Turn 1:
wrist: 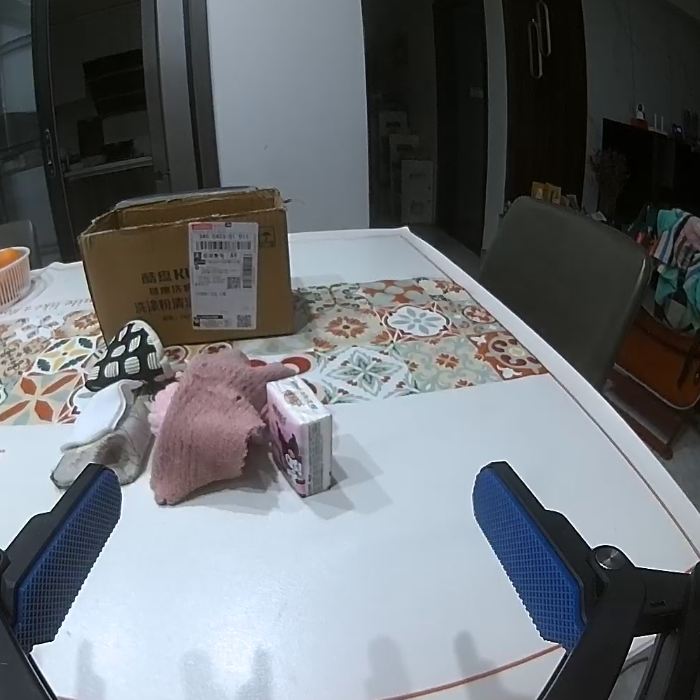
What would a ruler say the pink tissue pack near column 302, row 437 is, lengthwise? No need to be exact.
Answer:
Approximately 85mm.
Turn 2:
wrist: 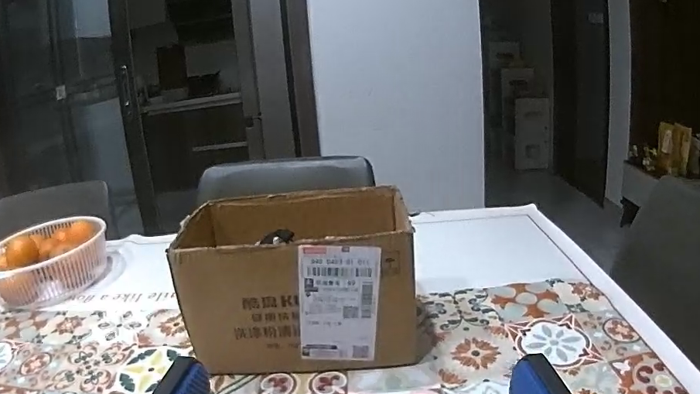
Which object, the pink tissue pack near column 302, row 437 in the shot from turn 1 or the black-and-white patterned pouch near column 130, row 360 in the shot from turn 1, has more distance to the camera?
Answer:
The black-and-white patterned pouch sits farther back.
